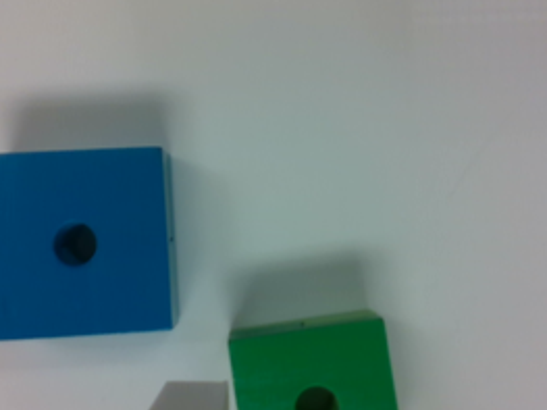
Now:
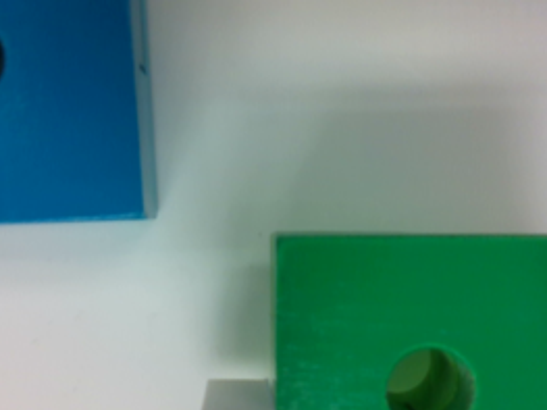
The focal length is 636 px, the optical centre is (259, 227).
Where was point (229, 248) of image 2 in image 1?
[223, 340]
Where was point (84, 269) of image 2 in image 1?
[134, 354]
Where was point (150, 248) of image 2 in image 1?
[174, 340]
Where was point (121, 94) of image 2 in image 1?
[160, 262]
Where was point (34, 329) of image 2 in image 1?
[103, 391]
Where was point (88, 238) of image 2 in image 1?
[136, 334]
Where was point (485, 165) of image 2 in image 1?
[380, 289]
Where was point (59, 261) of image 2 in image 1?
[118, 348]
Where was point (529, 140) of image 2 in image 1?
[407, 273]
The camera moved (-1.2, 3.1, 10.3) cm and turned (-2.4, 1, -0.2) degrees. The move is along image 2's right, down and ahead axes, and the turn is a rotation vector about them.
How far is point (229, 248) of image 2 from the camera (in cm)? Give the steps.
Same point in image 1: (223, 340)
Lens distortion: small
With the camera's turn undone = (223, 340) rotated by (2.4, -1, 0.2) degrees = (212, 313)
Shift in y = 313 − 248 = 65 px
Pixels from centre = 313 − 227 = 86 px
Depth = (focal length × move down − pixels from centre × move ahead) ÷ shift = (636 × 3.1 − 86 × 10.3) ÷ 65 = (1971.6 − 885.8) ÷ 65 = 1085.8 ÷ 65 = 16.7 cm
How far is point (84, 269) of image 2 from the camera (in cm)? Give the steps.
Same point in image 1: (134, 354)
Lens distortion: small
With the camera's turn undone = (134, 354) rotated by (2.4, -1, 0.2) degrees = (123, 326)
Shift in y = 326 − 269 = 57 px
Pixels from centre = 326 − 227 = 99 px
Depth = (focal length × move down − pixels from centre × move ahead) ÷ shift = (636 × 3.1 − 99 × 10.3) ÷ 57 = (1971.6 − 1019.7) ÷ 57 = 951.9 ÷ 57 = 16.7 cm
